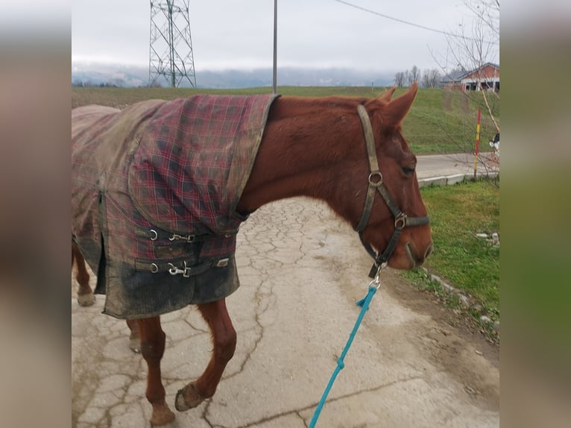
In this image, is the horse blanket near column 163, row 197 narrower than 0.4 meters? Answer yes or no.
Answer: No.
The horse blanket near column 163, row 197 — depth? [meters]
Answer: 1.5 meters.
